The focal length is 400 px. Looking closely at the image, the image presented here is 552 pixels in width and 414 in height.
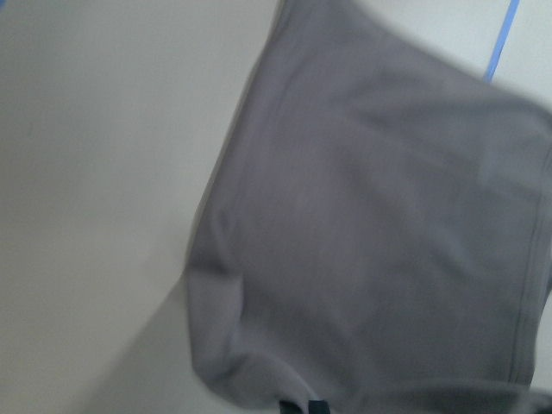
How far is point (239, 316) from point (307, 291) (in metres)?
0.06

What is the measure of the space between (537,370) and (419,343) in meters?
0.13

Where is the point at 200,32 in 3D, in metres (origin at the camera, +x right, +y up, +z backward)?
(-0.062, 0.145, -0.328)

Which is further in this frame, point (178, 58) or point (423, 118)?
point (423, 118)

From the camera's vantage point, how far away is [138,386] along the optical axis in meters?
0.28

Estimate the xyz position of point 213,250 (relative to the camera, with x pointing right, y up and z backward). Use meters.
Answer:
(-0.048, -0.032, -0.308)

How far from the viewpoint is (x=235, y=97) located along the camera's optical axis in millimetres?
330

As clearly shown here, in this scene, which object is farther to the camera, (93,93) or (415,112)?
(415,112)

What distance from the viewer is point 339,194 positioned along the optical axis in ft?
1.13

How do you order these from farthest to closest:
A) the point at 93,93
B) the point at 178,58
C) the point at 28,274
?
the point at 178,58, the point at 93,93, the point at 28,274

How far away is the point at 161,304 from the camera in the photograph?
0.970ft

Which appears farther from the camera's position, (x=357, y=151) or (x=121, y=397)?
(x=357, y=151)

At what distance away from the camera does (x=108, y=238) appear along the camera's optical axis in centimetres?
29.2

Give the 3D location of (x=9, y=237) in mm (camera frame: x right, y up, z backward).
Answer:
(-184, -19, -275)

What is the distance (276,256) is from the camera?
0.32 meters

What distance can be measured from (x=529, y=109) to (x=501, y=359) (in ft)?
0.81

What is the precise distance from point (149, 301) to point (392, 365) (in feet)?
0.65

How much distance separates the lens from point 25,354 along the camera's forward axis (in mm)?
269

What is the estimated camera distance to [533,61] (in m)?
0.42

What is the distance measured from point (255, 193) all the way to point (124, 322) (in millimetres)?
137

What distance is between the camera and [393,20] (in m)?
0.38

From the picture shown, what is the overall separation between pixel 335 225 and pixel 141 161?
0.539 ft

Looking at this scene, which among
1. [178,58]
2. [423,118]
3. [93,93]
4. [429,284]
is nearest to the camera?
[93,93]
